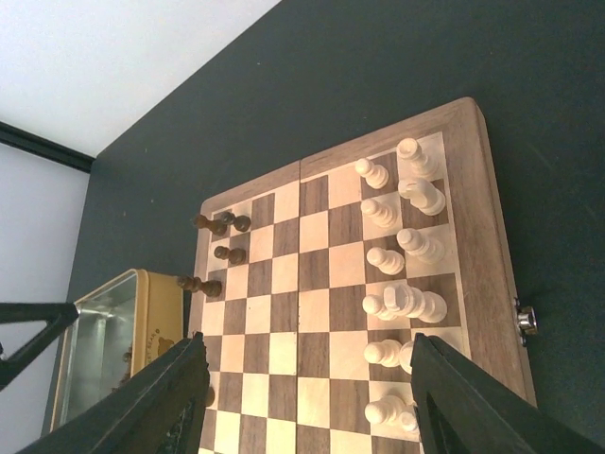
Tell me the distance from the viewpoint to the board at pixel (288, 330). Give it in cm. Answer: 28.1 centimetres
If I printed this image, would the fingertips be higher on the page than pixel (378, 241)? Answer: no
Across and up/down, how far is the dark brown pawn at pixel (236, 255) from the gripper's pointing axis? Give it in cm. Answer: 6.3 centimetres left, 9.9 centimetres down
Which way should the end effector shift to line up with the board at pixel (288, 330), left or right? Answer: left
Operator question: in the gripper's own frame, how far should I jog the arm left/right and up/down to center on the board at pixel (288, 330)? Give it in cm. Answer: 1.3 centimetres left, 12.1 centimetres down
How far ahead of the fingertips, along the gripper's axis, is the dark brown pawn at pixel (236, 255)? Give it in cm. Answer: 22.1 centimetres
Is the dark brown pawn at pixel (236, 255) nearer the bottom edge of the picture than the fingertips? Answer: no
